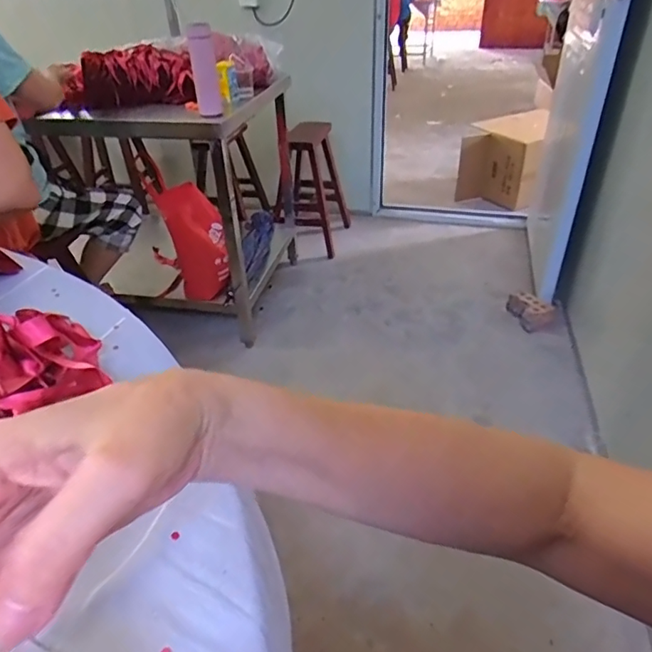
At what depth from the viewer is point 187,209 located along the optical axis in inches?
63.63

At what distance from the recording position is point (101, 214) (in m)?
1.56

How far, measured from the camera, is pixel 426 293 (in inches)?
83.72

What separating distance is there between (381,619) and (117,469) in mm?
1084

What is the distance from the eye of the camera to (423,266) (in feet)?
7.07

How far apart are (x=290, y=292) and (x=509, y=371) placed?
3.048 ft

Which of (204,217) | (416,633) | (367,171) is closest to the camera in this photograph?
(416,633)

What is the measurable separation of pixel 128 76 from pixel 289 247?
964mm

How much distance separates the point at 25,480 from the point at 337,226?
2.45 m

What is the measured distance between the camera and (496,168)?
8.851 ft

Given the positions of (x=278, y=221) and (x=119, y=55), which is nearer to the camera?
(x=119, y=55)

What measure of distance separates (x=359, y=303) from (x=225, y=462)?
5.928ft

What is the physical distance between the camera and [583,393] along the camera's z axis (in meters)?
1.54

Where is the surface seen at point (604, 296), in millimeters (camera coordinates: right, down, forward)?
(724, -77, 1353)

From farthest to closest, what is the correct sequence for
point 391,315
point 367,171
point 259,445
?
point 367,171 → point 391,315 → point 259,445

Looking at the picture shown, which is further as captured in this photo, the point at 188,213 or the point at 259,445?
the point at 188,213

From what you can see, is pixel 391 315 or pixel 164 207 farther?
pixel 391 315

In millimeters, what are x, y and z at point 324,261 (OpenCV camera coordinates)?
(-5, -283, 2289)

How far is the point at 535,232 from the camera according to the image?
2338 mm

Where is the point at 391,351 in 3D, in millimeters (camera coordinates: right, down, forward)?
(246, 97, 1948)

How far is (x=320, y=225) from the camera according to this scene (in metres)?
2.26

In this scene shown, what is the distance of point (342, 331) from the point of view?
203.0cm

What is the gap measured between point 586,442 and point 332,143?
1731mm
